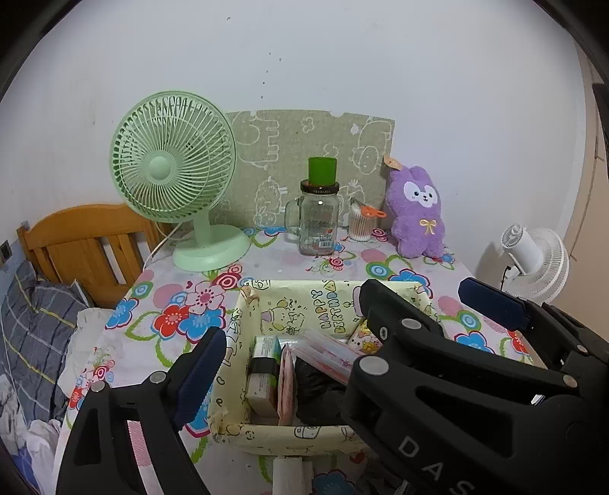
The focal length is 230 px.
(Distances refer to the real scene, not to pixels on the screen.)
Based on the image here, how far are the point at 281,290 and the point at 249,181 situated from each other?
1.207 feet

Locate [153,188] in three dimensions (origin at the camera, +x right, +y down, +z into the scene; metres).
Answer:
(-0.223, -0.113, 0.273)

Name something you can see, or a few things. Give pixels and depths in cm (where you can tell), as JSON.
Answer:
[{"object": "small box", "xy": [263, 381], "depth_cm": 18.3}, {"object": "pale yellow cloth basket", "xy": [305, 293], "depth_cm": 23.9}, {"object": "wooden headboard", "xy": [84, 244]}, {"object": "cartoon-printed tissue pack", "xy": [364, 339], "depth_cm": 23.2}, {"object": "clear red-striped packet", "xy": [331, 354]}, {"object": "green cup", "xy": [322, 171], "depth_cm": 38.3}]

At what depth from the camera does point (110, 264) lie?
585mm

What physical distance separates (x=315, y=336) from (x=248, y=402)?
0.096 metres

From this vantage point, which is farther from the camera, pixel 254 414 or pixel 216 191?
pixel 216 191

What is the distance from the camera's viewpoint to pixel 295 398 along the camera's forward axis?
0.201m

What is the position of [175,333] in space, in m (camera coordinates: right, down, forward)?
(-0.188, 0.096, 0.287)

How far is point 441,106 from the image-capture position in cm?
40.9

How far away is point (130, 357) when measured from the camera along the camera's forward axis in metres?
0.240

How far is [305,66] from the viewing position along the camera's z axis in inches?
14.33

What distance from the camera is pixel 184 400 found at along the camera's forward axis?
65 millimetres

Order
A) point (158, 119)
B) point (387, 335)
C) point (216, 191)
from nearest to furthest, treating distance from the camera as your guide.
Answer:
point (387, 335) → point (158, 119) → point (216, 191)

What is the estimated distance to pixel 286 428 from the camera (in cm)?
12.0

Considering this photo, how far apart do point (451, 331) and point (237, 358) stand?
0.304 m

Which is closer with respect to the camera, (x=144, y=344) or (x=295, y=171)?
(x=144, y=344)

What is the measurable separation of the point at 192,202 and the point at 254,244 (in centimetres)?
19.8

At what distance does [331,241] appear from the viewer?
44.5cm
